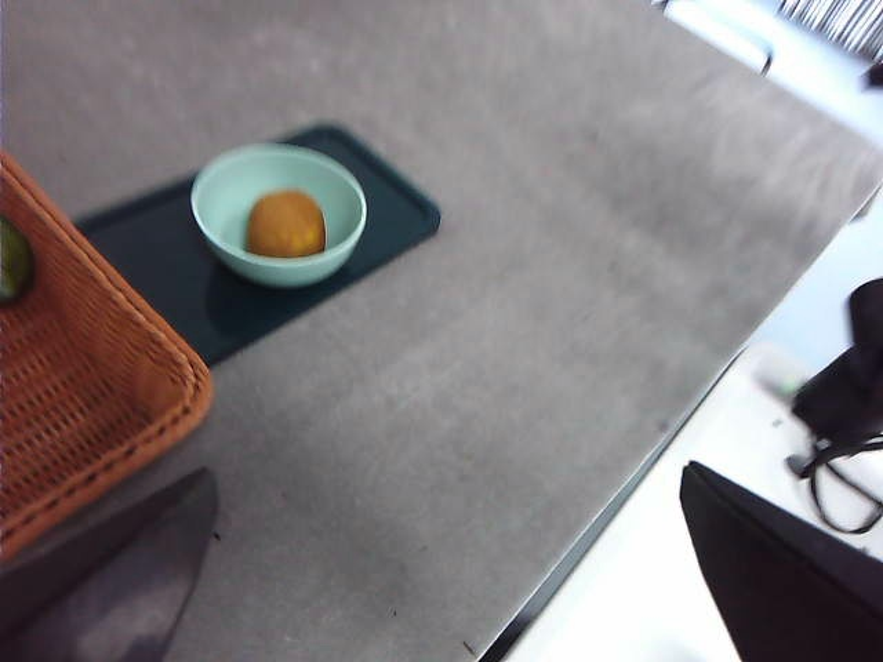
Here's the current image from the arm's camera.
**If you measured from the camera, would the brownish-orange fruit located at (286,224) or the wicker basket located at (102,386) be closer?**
Should be the wicker basket.

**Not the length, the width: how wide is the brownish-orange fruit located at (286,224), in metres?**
The brownish-orange fruit located at (286,224): about 0.053 metres.

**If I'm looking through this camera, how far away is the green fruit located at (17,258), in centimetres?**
Depth: 39.0 centimetres.

